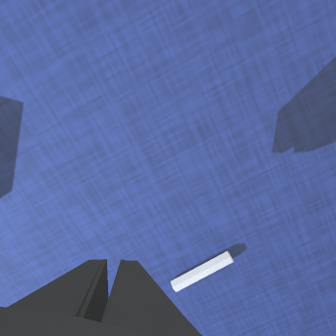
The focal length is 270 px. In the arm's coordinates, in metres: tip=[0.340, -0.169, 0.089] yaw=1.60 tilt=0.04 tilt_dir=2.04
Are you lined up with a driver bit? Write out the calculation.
Driver bit: pixel (202, 271)
Where the gripper would land: (130, 219)
Error right in the picture: about 0.037 m
Error up in the picture: about -0.026 m
Picture right, in the arm's axes = (cos(yaw), sin(yaw)) = (cos(1.60), sin(1.60)) = (-0.029, 1.000)
Picture up, in the arm's axes = (-sin(yaw), cos(yaw)) = (-1.000, -0.029)
Move = error right * picture right + error up * picture up = 0.037 * (-0.029, 1.000) + (-0.026) * (-1.000, -0.029) = (0.025, 0.038) m
New position = tip + move = (0.340, -0.169) + (0.025, 0.038) = (0.365, -0.131) m
Distance to move = sqrt(0.025^2 + 0.038^2) = 0.045 m
Lined up (within 0.02 m)? 0.045 >= 0.02, so no
